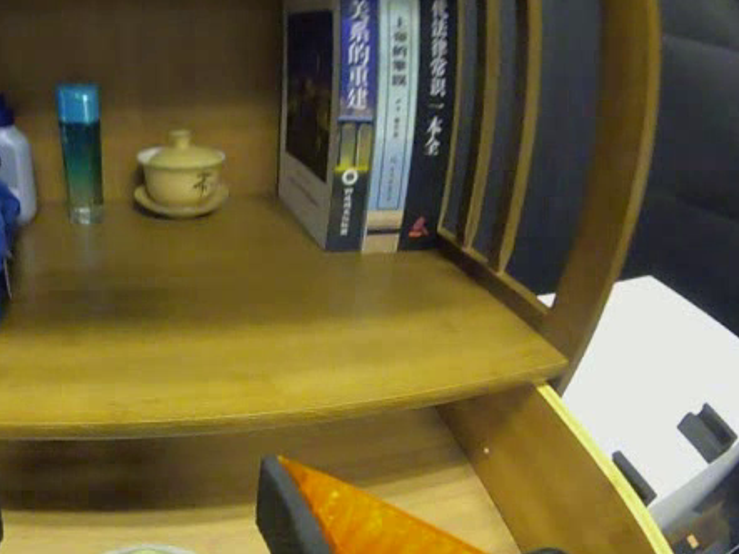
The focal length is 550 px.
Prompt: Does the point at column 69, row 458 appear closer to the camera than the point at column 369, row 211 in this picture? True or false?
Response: true

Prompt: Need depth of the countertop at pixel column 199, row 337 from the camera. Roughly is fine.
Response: about 32 cm

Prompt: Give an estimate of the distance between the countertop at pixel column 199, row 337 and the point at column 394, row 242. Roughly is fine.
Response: about 22 cm

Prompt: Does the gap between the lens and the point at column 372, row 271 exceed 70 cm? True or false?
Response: false

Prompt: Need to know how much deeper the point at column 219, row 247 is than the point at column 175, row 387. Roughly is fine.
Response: about 18 cm

